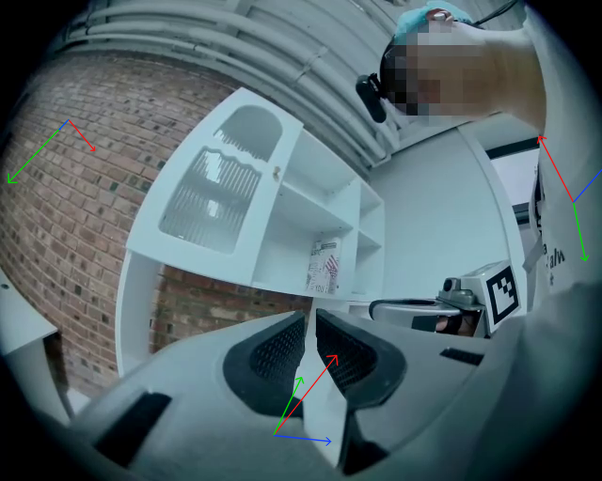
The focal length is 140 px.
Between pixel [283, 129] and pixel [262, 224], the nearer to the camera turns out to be pixel [262, 224].
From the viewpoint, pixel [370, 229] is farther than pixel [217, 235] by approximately 0.586 m.
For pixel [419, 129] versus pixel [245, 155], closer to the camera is pixel [245, 155].
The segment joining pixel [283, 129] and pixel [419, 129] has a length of 1.481 m.
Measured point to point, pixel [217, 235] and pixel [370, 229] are 0.855 m apart.
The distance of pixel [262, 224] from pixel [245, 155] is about 0.207 m.
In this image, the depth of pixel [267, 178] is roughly 0.384 m.
